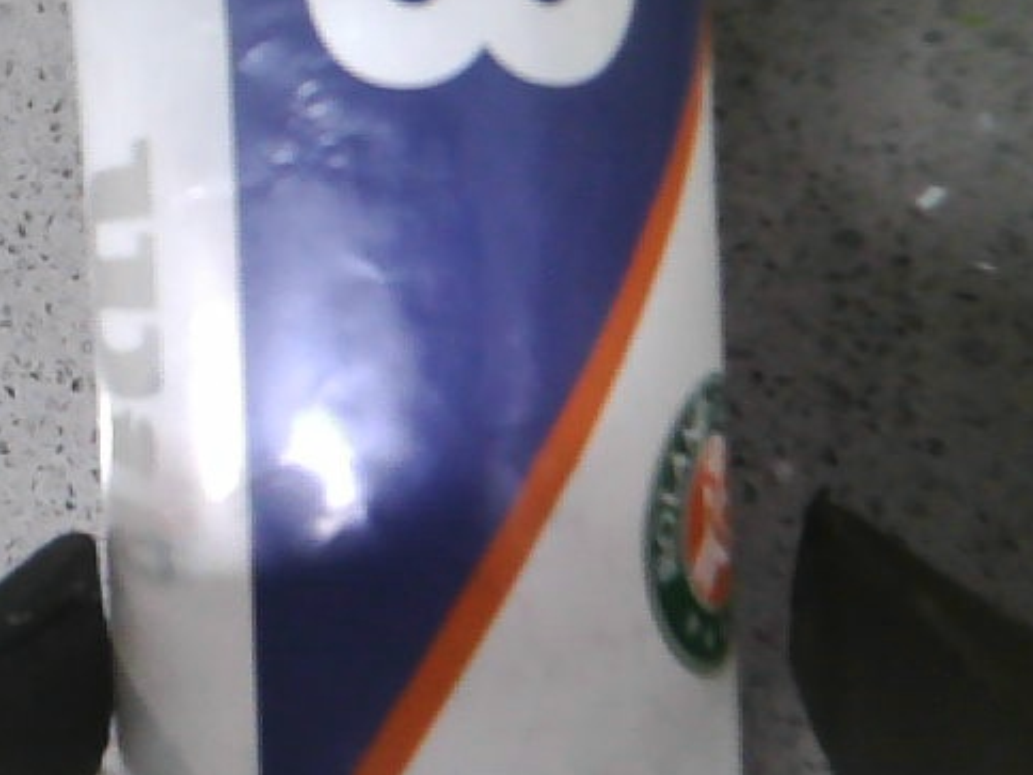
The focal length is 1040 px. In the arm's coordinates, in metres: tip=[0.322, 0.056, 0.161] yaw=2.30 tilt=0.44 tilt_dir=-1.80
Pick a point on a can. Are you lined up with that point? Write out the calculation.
Can: at (398, 133)
Where the gripper would land: (452, 597)
Gap right in the picture ≈ 0.006 m (measured parallel to the ground, though from here the point appears left of the landing spot)
Gap up in the picture ≈ 0.046 m
Picture right, in the arm's axes = (cos(yaw), sin(yaw)) = (cos(2.30), sin(2.30)) = (-0.666, 0.746)
Picture up, in the arm's axes = (-sin(yaw), cos(yaw)) = (-0.746, -0.666)
Move = gap right × picture right + gap up × picture up = 0.006 × (-0.666, 0.746) + 0.046 × (-0.746, -0.666) = (-0.038, -0.026) m
Target = tip + move = (0.322, 0.056) + (-0.038, -0.026) = (0.284, 0.030) m
Distance to move = √((-0.038)² + (-0.026)²) = 0.046 m
Lined up (within 0.02 m)? 0.046 ≥ 0.02, so no
